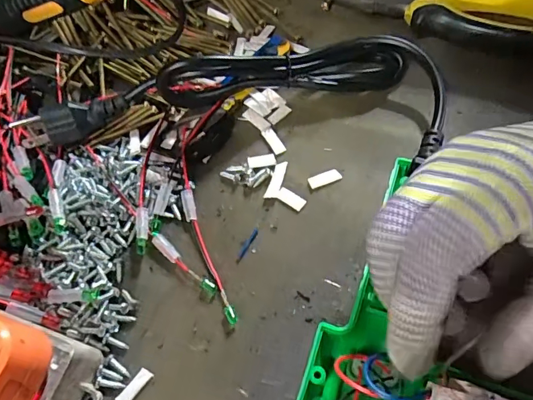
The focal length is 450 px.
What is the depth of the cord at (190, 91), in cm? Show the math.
Opposite edges: (10, 126), (434, 152)
True size ≈ 26.4 cm
Apparent size = √((434 − 10)² + (152 − 126)²) = 425 px
Depth = focal length × true size ÷ apparent size = 450 × 26.4 ÷ 425 = 28.0 cm
